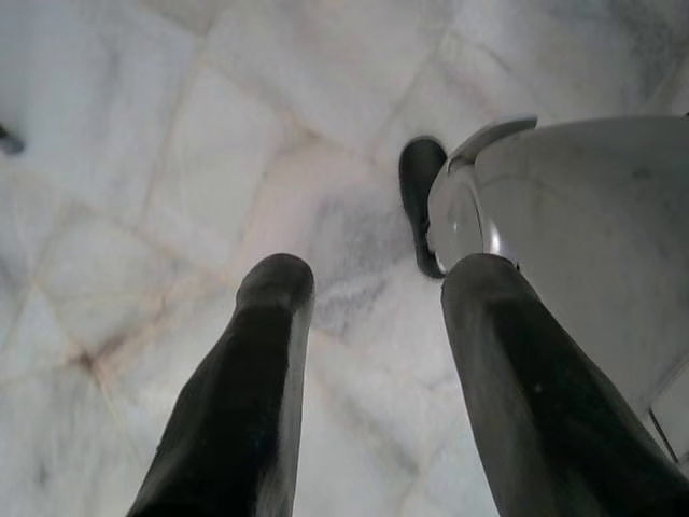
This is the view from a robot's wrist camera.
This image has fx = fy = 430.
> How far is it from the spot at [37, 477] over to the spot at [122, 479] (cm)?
13.4
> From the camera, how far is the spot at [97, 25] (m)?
0.561
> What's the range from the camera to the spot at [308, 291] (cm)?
9.3
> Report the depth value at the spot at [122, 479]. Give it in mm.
661
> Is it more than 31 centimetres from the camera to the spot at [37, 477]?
yep
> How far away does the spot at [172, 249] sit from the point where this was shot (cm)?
60.2
